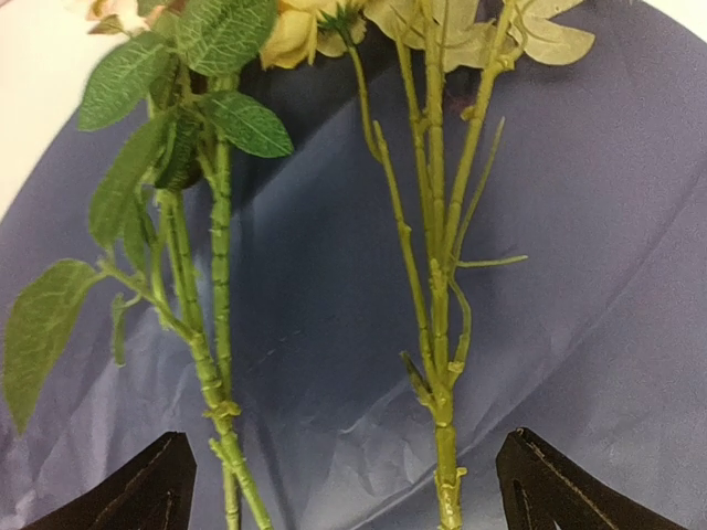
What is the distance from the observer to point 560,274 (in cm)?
12.3

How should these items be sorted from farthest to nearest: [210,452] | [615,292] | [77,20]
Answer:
[77,20]
[210,452]
[615,292]

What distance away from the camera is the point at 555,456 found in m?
0.072

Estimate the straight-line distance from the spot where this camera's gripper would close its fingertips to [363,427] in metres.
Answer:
0.039

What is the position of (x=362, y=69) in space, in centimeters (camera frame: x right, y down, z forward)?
(0.7, -8.0, 14.1)

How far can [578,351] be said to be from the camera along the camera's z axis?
0.120 metres

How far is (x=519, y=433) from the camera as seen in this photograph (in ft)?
0.278

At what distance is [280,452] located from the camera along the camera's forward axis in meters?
0.136

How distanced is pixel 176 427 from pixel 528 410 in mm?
144

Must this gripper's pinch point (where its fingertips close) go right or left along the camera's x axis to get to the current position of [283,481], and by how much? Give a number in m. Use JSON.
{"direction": "left", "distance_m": 0.027}

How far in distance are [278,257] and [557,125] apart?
12.1cm

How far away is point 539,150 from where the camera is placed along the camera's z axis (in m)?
0.127

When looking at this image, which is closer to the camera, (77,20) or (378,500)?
(378,500)

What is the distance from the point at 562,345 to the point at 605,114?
0.096m

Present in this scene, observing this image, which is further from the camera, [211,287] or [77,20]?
[77,20]

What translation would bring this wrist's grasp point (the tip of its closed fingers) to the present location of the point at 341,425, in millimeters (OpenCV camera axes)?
(-4, 8, 39)

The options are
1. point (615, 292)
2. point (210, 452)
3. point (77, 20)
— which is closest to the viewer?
point (615, 292)

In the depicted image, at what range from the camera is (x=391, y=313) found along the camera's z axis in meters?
0.132

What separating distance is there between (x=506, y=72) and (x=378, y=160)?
0.216ft

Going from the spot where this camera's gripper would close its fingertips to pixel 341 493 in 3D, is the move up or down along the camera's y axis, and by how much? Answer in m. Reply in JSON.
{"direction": "down", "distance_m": 0.038}

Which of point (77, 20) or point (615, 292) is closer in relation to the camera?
point (615, 292)

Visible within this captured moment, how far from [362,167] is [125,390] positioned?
14.5 cm

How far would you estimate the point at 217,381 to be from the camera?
0.447ft

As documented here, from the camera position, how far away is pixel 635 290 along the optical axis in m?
0.117

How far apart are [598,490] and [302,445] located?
0.107m

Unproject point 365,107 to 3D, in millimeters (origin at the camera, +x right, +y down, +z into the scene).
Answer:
(8, -62, 140)

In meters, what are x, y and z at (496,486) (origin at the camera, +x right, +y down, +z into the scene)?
(0.058, 0.084, 0.121)
